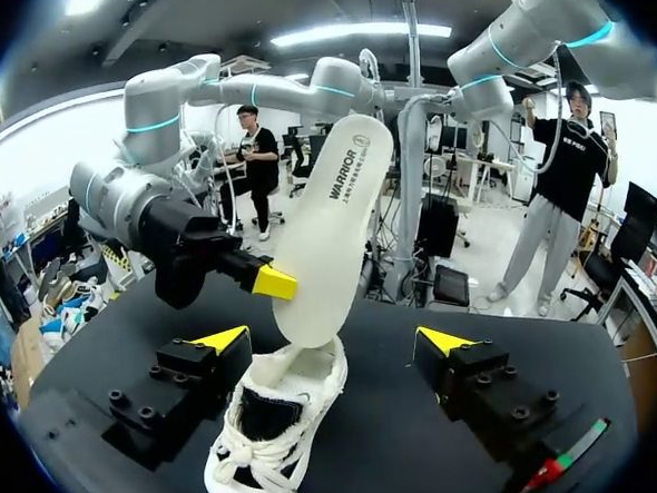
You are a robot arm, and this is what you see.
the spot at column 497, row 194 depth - 3.8 m
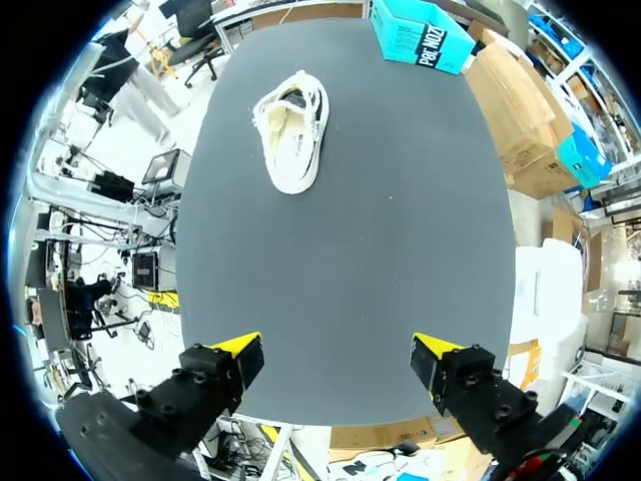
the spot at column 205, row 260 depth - 0.3 m
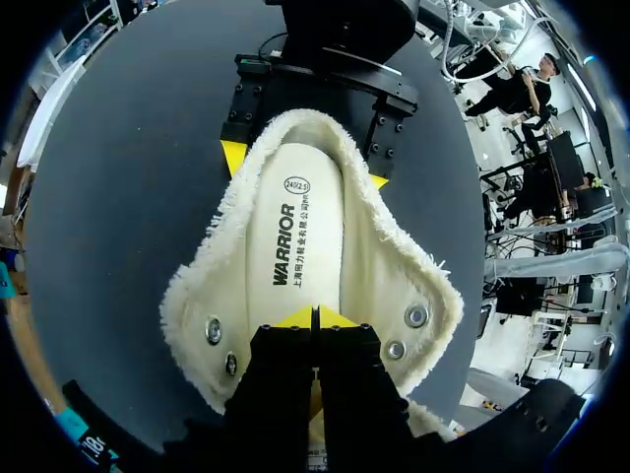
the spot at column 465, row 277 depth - 0.2 m
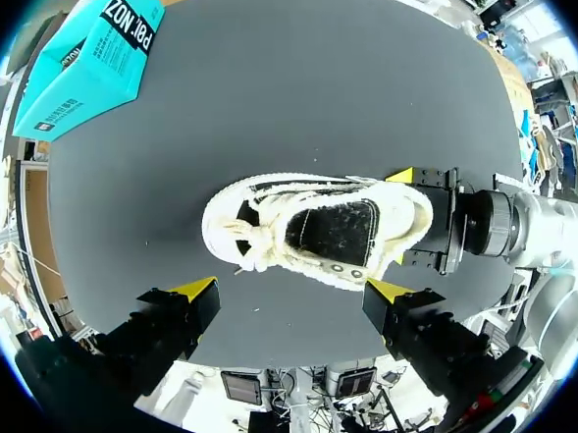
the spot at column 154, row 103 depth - 0.2 m
